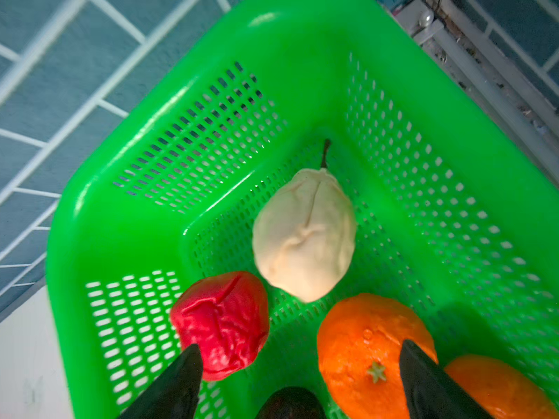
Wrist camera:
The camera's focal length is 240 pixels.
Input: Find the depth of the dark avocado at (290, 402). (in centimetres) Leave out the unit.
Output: 15.5
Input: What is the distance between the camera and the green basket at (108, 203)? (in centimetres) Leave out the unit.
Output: 19.4
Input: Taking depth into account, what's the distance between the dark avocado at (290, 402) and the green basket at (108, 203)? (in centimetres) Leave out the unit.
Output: 19.2
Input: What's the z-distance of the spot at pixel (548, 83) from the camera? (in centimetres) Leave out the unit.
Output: 18.3
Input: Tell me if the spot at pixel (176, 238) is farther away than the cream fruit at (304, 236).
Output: Yes.
